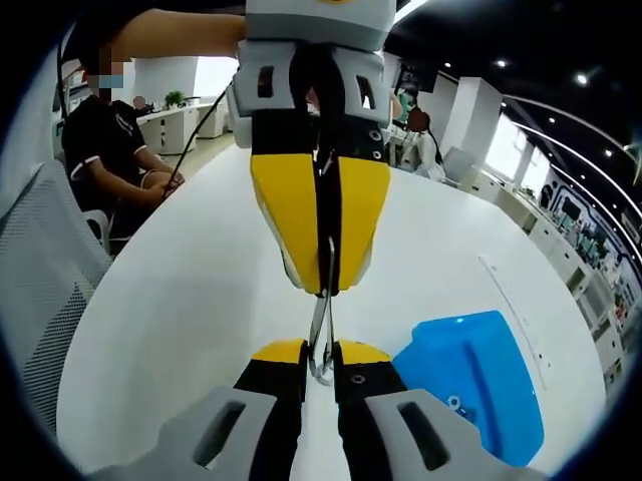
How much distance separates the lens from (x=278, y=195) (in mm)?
70

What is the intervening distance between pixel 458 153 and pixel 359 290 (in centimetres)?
218.1

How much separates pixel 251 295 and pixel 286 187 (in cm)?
14.1

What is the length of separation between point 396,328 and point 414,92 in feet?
6.47

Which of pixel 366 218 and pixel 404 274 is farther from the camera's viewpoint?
pixel 404 274

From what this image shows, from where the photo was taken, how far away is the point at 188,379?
4.26 inches

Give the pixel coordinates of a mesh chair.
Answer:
[45, 271]

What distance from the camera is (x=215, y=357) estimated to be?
0.13 meters

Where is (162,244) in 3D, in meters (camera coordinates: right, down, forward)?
(-0.193, -0.001, 0.202)

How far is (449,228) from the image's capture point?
38.6cm

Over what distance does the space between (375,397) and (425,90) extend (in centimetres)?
188.4

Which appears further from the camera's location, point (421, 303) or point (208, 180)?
point (208, 180)

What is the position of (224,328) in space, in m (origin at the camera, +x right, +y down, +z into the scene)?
(-0.080, 0.068, 0.151)

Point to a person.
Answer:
[109,149]

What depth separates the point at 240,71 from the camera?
6.6 cm

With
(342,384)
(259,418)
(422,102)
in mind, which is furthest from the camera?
(422,102)

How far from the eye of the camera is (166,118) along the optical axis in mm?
2063

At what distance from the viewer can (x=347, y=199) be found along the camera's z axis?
0.07m

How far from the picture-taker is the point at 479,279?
0.27 m
